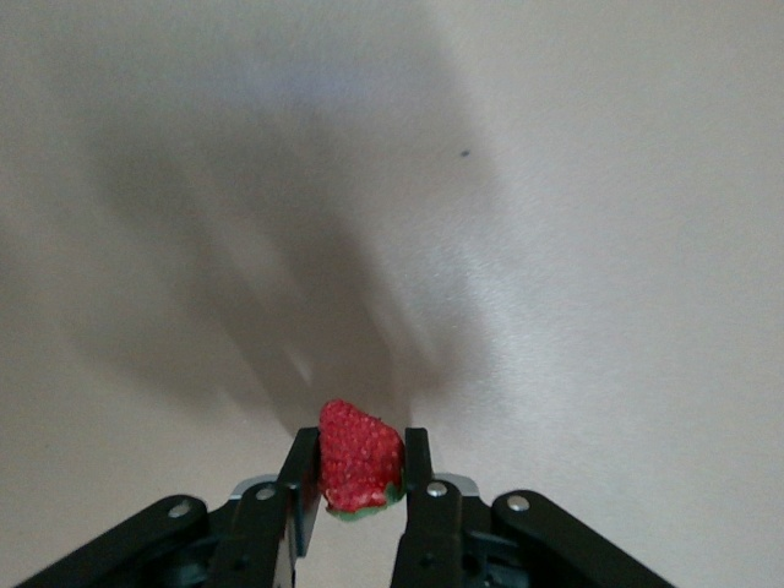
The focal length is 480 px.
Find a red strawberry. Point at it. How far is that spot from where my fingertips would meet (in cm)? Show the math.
Where the fingertips would meet: at (363, 468), depth ≈ 16.4 cm
Red strawberry: at (360, 447), depth ≈ 13.7 cm
Forward = object depth - fingertip depth = 13.7 - 16.4 = -2.7 cm
Right of the fingertips ≈ 0.1 cm
Down from the fingertips ≈ -1.6 cm
Total distance = sqrt(forward^2 + right^2 + down^2) = sqrt((-2.7)^2 + 0.1^2 + (-1.6)^2) = 3.1 cm
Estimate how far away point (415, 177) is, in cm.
15.7
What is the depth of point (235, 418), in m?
0.170
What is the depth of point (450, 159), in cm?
15.6
